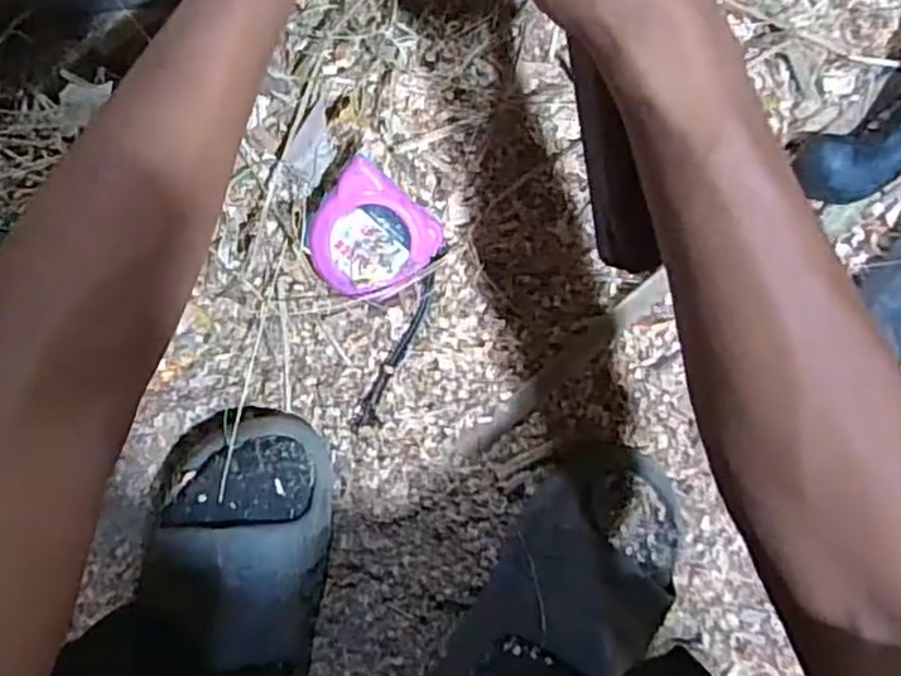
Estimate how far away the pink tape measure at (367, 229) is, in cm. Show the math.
Edges: (323, 197), (420, 280)
Real size ≈ 8.2 cm
Apparent size = √((420 - 323)² + (280 - 197)²) = 128 px
Focal length ≈ 740 px
Distance = focal length × real size / apparent size = 740 × 8.2 / 128 = 47.4 cm
